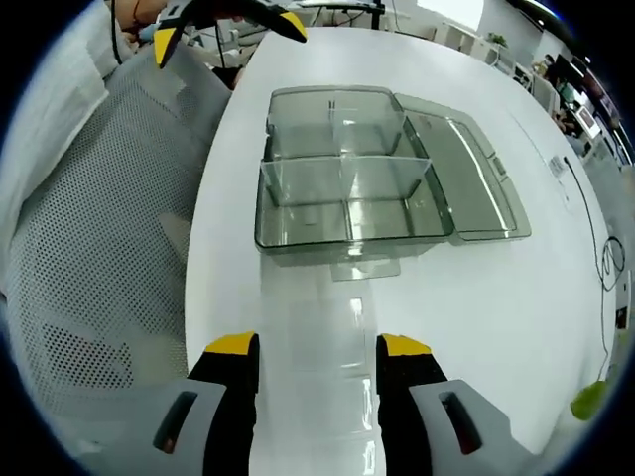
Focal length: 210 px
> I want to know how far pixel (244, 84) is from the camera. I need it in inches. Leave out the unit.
10.1
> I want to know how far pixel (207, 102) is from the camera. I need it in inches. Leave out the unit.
8.7
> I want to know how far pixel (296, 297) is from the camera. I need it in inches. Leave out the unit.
5.6
